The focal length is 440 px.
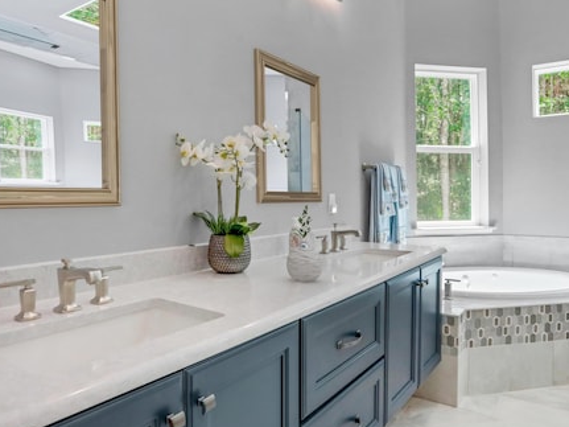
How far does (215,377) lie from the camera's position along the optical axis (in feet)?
2.88

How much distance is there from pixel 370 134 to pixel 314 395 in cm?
215

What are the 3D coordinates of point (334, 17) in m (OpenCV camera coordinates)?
(0.30, -1.17, 2.59)

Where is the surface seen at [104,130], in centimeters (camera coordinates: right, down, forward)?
(-54, -25, 131)

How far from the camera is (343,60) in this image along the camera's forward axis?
2.71 meters

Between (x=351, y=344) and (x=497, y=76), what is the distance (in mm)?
3345

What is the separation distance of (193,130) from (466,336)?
76.8 inches

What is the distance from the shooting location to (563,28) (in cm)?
353

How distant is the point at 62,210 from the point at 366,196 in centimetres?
209

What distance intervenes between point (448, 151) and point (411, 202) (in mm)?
582

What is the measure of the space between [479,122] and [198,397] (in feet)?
12.2

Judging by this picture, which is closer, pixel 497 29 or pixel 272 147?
pixel 272 147

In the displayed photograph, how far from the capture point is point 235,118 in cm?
184

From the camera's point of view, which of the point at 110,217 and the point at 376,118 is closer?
the point at 110,217

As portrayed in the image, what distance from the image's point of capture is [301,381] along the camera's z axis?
3.83ft

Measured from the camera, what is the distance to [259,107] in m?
1.96

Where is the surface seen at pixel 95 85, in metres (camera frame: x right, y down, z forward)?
(-0.56, -0.38, 1.29)

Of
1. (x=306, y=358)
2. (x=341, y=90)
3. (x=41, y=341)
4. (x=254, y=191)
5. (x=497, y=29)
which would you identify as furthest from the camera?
(x=497, y=29)

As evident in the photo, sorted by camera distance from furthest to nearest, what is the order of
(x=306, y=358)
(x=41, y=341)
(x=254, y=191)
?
(x=254, y=191) > (x=306, y=358) > (x=41, y=341)

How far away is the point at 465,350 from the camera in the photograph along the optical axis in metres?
2.53

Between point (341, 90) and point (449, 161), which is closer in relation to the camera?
point (341, 90)

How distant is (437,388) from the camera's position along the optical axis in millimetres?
2465

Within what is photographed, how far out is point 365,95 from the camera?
9.74 feet
